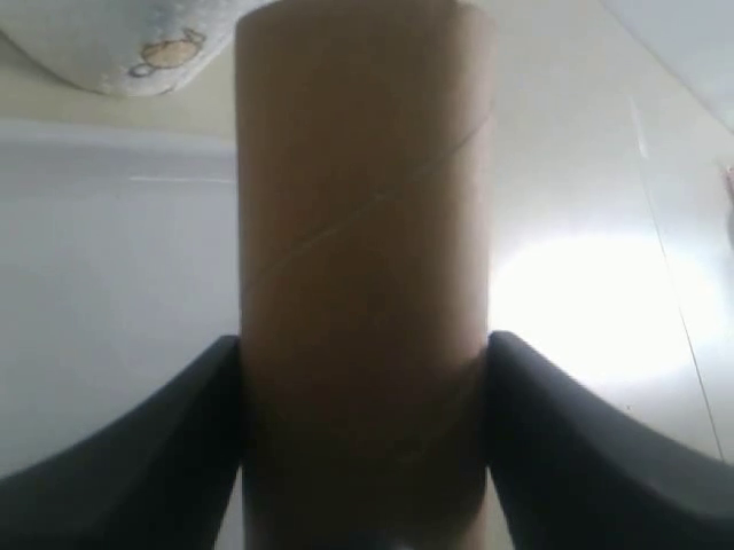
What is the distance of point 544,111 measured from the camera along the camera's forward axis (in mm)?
459

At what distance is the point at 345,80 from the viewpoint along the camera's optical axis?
0.082m

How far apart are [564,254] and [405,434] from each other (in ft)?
1.149

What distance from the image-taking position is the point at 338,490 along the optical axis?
9.2cm

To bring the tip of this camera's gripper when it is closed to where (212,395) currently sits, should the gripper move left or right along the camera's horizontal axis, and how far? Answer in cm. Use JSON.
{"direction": "left", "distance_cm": 2.6}

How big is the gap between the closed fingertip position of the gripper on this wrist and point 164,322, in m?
0.077

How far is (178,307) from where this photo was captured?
17.0 cm

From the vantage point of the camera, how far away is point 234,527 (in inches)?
6.58

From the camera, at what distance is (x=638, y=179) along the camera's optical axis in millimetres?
616

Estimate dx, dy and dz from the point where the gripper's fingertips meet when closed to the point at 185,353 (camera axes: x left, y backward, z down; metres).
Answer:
(0.055, -0.048, -0.001)

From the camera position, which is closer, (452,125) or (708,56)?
(452,125)

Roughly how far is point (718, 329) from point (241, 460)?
75.5 cm

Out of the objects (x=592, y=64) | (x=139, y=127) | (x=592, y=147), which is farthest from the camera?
(x=592, y=64)

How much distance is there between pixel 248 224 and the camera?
93 millimetres

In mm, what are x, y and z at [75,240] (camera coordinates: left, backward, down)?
(78, -153, -3)

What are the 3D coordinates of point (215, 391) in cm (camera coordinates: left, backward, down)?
(2.4, -9.2, 2.3)

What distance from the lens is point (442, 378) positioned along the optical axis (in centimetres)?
9.2

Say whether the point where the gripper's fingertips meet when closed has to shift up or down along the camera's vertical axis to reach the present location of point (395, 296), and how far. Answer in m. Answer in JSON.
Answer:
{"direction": "up", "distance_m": 0.025}

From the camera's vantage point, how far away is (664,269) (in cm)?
59.7

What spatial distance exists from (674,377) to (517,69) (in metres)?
0.318

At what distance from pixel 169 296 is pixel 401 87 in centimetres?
11.4

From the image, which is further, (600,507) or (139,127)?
(139,127)

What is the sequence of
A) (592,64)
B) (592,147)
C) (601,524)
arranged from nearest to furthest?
(601,524), (592,147), (592,64)

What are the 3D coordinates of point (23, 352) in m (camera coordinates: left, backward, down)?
(0.082, -0.137, 0.025)

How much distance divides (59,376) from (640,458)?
13.1 centimetres

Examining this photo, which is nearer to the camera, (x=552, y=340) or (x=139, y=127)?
(x=139, y=127)

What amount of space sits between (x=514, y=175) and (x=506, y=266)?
76 mm
